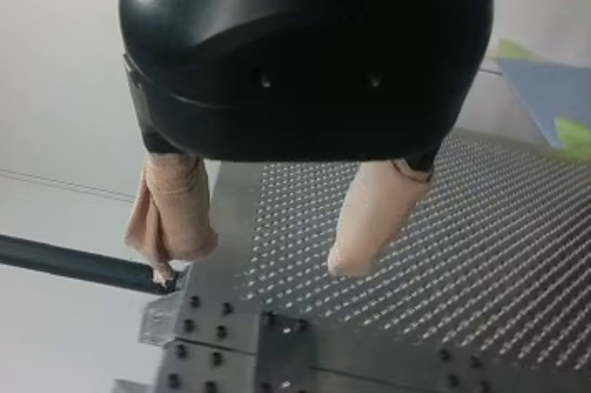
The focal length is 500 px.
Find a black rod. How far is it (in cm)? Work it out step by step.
Position in the image: (5, 250)
Endpoints: (29, 268), (35, 242)
Apparent size = √((35 − 29)² + (268 − 242)²) = 27 px
True size ≈ 2.8 cm
Distance from the camera = focal length × true size / apparent size = 500 × 2.8 / 27 = 51.9 cm
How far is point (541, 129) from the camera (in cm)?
113.9
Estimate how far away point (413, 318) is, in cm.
52.1
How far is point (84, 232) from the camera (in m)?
1.578
